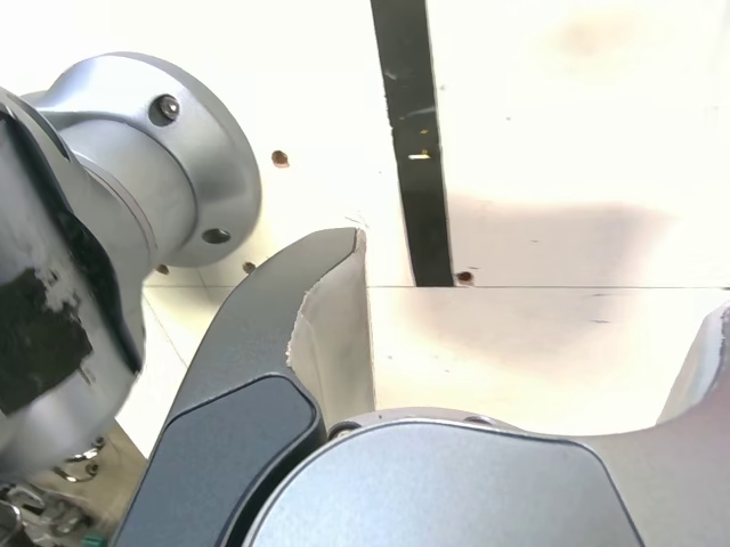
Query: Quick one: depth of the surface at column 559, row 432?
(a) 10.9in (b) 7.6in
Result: (a)
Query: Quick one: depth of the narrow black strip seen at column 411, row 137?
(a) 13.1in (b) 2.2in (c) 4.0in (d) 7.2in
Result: (d)
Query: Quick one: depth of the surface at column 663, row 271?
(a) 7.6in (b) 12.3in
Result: (a)
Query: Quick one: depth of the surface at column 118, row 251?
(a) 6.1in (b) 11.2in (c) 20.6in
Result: (a)
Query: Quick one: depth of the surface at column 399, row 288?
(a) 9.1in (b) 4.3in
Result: (a)
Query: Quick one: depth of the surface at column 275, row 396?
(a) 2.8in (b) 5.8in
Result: (a)
